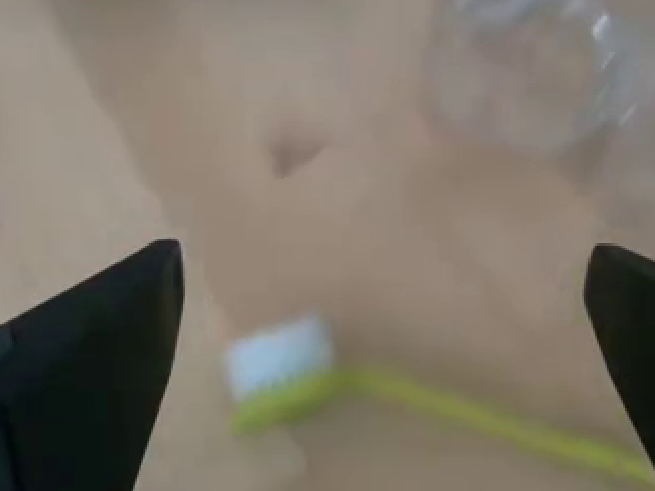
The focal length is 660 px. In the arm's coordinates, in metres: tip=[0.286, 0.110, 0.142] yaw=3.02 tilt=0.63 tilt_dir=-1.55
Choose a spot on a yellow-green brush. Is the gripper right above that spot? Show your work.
Yellow-green brush: pixel (394, 387)
Going straight down, the gripper lands at: (396, 316)
Gap right in the image ≈ -0.002 m
Gap up in the image ≈ -0.025 m
Image right, in the arm's axes = (cos(yaw), sin(yaw)) = (cos(3.02), sin(3.02)) = (-0.993, 0.121)
Image up, in the arm's axes = (-sin(yaw), cos(yaw)) = (-0.121, -0.993)
Move = gap right × image right + gap up × image up = -0.002 × (-0.993, 0.121) + (-0.025) × (-0.121, -0.993) = (0.005, 0.025) m
New position = tip + move = (0.286, 0.110) + (0.005, 0.025) = (0.291, 0.135) m
Distance to move = √(0.005² + 0.025²) = 0.025 m
Lined up (within 0.02 m)? 0.025 ≥ 0.02, so no
